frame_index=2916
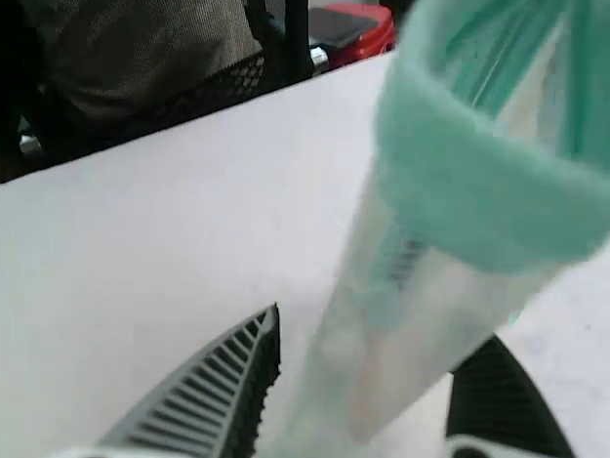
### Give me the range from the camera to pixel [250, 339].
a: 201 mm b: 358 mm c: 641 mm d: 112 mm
d

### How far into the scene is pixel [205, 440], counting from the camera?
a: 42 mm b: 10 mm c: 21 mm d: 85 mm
d

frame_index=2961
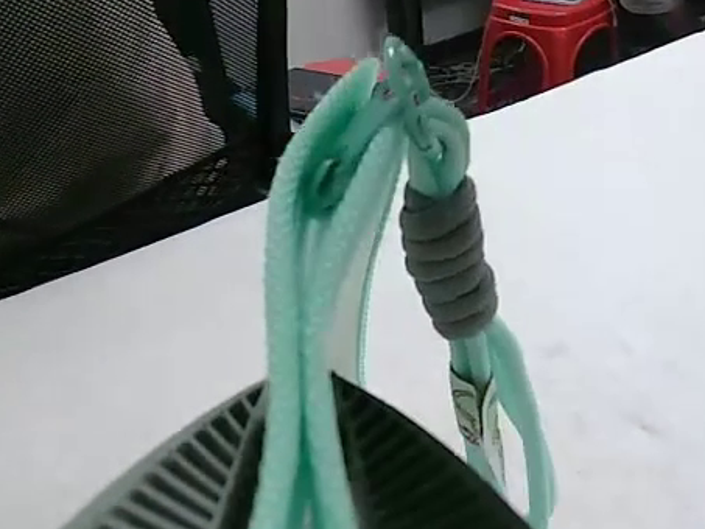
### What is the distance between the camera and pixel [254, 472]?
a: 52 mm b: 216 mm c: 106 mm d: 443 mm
c

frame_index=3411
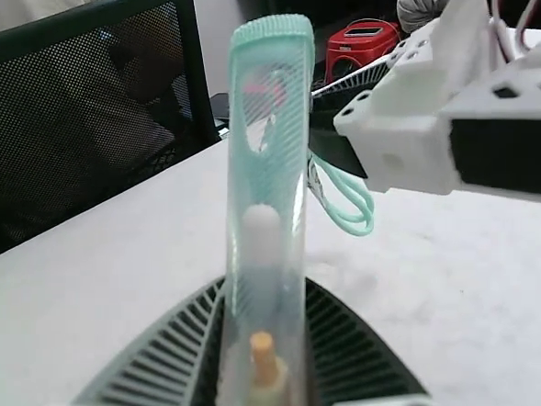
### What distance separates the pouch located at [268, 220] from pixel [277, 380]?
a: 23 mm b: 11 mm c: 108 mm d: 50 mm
d

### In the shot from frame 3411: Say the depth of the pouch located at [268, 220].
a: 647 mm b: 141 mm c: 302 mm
b

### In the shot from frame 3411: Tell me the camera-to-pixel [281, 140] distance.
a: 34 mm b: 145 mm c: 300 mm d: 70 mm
b

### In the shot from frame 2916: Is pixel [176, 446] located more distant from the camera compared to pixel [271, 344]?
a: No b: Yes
a

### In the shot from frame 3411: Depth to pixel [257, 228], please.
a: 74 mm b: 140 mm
b

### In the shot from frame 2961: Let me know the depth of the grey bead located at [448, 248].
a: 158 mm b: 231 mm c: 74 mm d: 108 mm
a

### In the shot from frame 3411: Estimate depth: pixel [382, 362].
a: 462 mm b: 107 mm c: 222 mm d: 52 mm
b

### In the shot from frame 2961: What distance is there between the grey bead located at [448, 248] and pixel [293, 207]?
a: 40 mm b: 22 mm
a

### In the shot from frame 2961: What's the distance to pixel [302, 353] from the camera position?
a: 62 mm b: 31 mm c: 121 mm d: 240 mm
c

